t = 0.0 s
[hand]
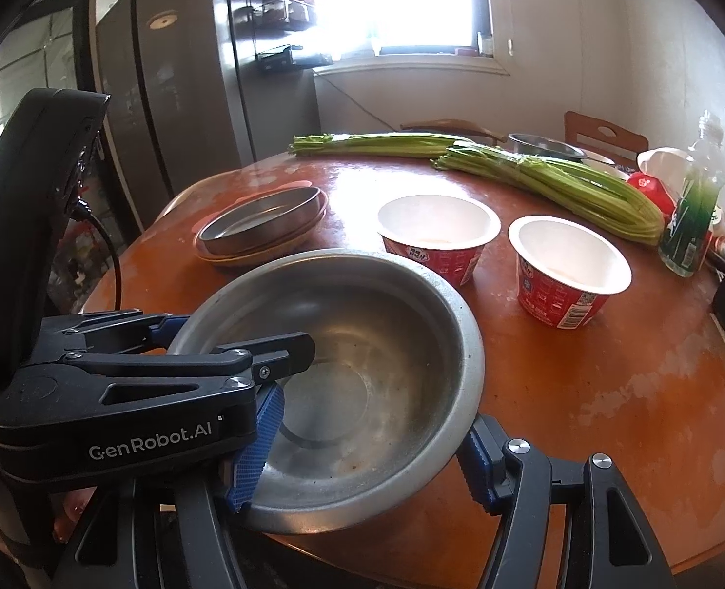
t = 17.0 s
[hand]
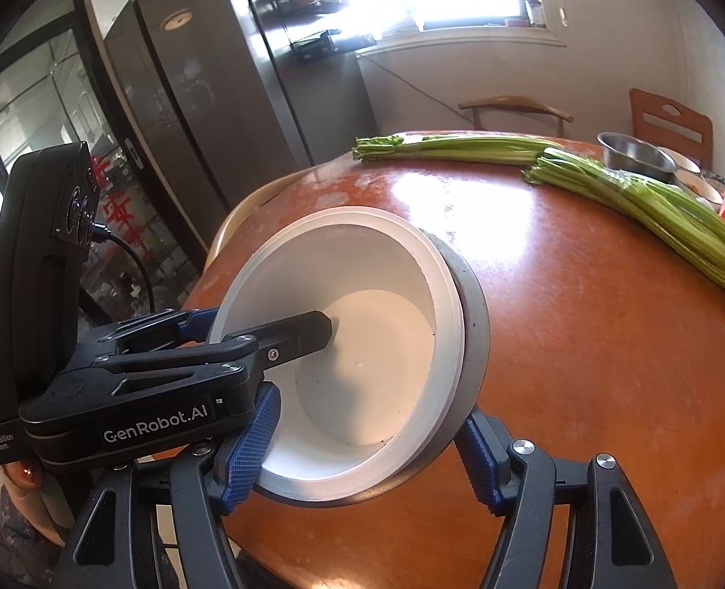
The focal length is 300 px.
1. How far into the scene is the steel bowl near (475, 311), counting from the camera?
92 millimeters.
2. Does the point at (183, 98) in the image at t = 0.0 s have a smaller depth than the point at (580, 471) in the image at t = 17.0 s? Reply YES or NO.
NO.
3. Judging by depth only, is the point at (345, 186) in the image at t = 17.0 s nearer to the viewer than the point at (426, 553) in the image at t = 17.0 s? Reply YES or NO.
NO.
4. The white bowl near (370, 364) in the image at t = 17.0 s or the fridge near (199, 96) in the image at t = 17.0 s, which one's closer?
The white bowl.
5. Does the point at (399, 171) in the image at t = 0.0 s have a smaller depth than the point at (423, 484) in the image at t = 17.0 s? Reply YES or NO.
NO.
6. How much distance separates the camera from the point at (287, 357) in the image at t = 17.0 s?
122 millimeters.
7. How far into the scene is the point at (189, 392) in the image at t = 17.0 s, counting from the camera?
70 millimeters.
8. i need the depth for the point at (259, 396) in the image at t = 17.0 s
101 millimeters.
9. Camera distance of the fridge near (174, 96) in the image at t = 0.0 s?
782 millimeters.
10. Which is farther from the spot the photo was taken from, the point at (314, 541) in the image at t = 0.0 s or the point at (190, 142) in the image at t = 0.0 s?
The point at (190, 142) in the image at t = 0.0 s.
